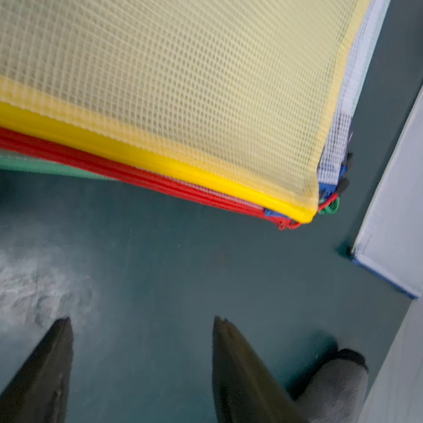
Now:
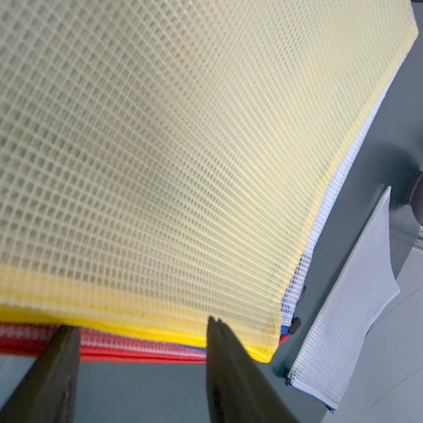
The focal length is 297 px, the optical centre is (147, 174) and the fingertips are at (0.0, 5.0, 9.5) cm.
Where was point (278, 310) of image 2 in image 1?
[316, 173]
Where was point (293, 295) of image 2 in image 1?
[336, 155]
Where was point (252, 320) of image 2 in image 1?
[284, 182]
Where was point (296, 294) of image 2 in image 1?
[339, 154]
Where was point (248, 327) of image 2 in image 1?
[280, 187]
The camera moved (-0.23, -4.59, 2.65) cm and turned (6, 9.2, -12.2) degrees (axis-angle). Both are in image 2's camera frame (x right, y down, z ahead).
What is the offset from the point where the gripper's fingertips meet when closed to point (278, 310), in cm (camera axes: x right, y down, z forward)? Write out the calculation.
Same point in image 1: (316, 173)
Lens distortion: small, but non-square pixels can throw off triangulation
Estimated depth ~ 19.3 cm
Right of the camera ~ 8.5 cm
Down from the camera ~ 8.3 cm
From the fingertips = (right, down, depth) - fingertips = (8.5, 8.3, 19.3) - (0.0, 5.0, 9.5) = (8.5, 3.3, 9.8) cm
Between the fingers? no
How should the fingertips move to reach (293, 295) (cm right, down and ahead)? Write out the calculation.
Same point in image 1: (336, 155)
Lens distortion: small, but non-square pixels can throw off triangulation
Estimated depth ~ 21.0 cm
Right of the camera ~ 10.4 cm
Down from the camera ~ 8.1 cm
From the fingertips = (right, down, depth) - fingertips = (10.4, 8.1, 21.0) - (0.0, 5.0, 9.5) = (10.4, 3.1, 11.5) cm
Between the fingers? no
